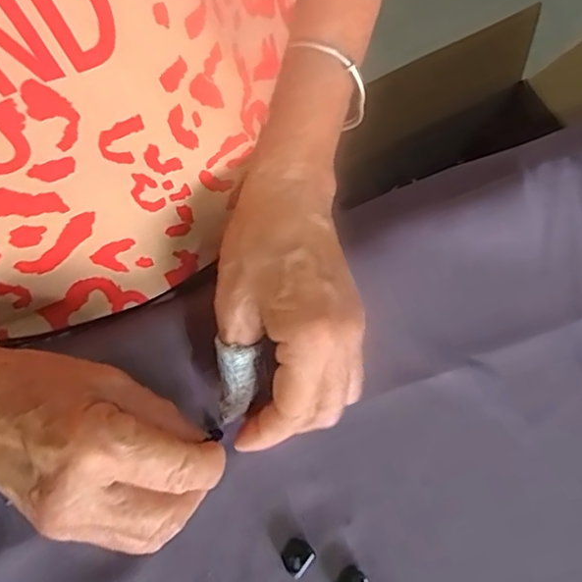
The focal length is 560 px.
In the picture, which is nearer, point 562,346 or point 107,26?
point 107,26

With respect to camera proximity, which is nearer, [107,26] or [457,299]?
[107,26]

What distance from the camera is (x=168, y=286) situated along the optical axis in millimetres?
314

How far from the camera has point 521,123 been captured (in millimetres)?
715

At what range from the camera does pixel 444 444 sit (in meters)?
0.305

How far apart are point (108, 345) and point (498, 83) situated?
2.040 feet

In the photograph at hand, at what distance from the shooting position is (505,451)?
30.3cm

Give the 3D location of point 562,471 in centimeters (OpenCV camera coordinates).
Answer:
(13.8, 9.0, 30.2)

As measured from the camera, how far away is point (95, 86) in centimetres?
19.2

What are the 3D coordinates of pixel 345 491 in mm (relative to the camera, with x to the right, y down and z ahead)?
(28, 101, 302)

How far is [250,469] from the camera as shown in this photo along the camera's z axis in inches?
11.79

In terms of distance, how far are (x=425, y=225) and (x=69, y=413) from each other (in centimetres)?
21.8

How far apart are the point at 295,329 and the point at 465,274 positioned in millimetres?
133

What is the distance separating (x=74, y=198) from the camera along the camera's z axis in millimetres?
242

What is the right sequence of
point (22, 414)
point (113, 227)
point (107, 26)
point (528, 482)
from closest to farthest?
point (107, 26) < point (22, 414) < point (113, 227) < point (528, 482)

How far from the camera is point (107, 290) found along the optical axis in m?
0.304

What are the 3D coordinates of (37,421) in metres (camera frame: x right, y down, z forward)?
(-0.099, 0.050, 0.222)

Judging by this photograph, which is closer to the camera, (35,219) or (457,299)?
(35,219)

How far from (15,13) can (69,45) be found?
19 mm

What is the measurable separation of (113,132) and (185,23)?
5.1 cm

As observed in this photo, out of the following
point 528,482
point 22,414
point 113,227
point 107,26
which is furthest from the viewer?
point 528,482

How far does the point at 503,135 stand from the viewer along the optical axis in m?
0.735

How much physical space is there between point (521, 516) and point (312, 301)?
0.160 meters
